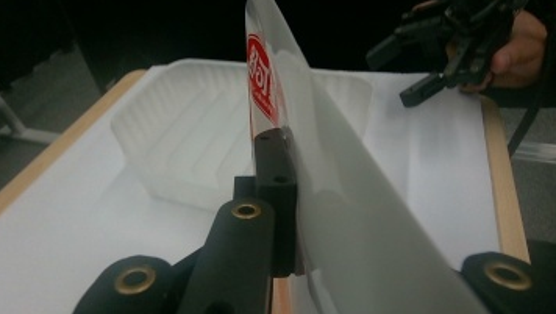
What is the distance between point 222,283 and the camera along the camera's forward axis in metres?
0.055

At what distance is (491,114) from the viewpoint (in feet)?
1.376

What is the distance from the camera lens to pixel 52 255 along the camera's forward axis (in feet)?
1.062

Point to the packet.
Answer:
(338, 214)

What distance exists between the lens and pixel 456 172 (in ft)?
1.178

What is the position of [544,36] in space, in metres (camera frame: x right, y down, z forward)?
(0.272, -0.123, 0.361)

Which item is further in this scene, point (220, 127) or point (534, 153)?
point (534, 153)

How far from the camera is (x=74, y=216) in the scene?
14.11 inches

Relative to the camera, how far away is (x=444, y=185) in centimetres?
34.9

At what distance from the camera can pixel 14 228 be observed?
0.352m

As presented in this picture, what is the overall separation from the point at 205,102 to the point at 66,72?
208.1cm

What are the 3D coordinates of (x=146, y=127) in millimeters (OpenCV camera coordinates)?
(-143, -32, 362)

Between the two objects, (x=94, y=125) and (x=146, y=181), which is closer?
(x=146, y=181)

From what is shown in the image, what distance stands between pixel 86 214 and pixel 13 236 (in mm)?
78

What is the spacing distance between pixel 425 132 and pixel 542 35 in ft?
0.469

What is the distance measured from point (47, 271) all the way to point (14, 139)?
1.689 meters

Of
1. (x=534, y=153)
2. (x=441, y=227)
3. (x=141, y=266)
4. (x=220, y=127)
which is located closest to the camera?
(x=141, y=266)

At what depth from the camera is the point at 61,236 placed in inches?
13.38
